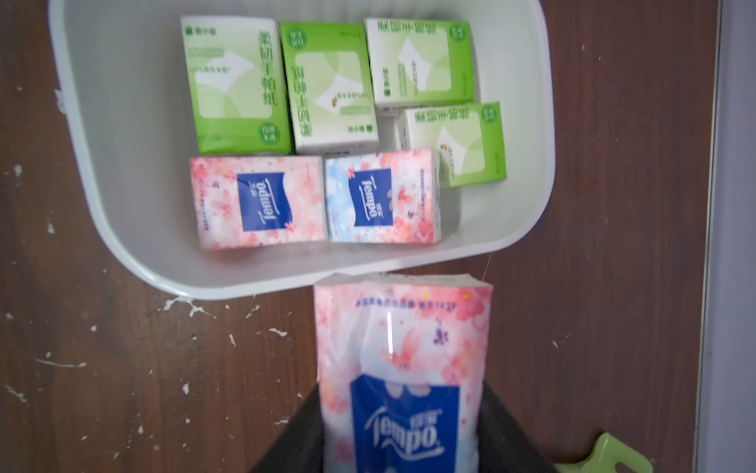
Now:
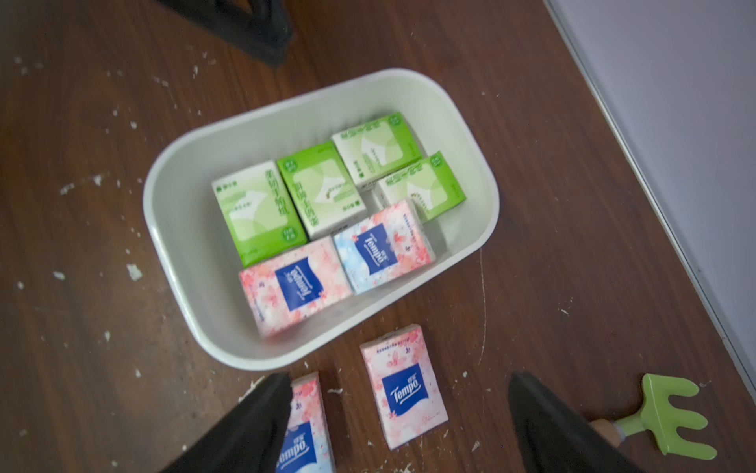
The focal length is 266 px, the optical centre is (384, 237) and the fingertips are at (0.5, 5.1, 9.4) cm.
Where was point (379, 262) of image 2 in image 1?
[370, 216]
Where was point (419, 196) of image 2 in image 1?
[450, 152]
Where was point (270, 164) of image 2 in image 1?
[270, 24]
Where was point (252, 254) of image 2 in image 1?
[214, 141]
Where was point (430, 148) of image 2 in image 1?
[488, 92]
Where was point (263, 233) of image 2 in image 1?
[235, 118]
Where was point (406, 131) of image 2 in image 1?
[467, 55]
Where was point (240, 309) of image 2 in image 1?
[184, 205]
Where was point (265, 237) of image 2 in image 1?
[236, 124]
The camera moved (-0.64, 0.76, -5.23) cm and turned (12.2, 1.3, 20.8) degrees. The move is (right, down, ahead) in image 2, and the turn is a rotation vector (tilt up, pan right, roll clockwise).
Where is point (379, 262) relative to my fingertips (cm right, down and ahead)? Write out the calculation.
Match in image 1: (370, 216)
Lens distortion: small, but non-square pixels can throw off triangulation
Depth by eye ≈ 22.2 cm
Right of the camera ≈ -0.4 cm
Down from the camera ≈ 1.9 cm
From the fingertips = (right, down, depth) - fingertips = (-0.4, 1.9, 22.2) - (0.5, 5.1, 9.4) = (-0.9, -3.2, 12.8) cm
Between the fingers? no
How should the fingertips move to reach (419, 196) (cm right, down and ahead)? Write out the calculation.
Match in image 1: (450, 152)
Lens distortion: small
Without the rotation = (450, 152) rotated by (-12.2, -1.3, -20.8) degrees = (418, 195)
Shift in x = 418 - 419 = -1 px, too small to triangulate
Depth by eye ≈ 25.4 cm
Right of the camera ≈ 3.4 cm
Down from the camera ≈ -3.6 cm
From the fingertips = (right, down, depth) - fingertips = (3.4, -3.6, 25.4) - (0.5, 5.1, 9.4) = (2.9, -8.7, 16.0) cm
Between the fingers? no
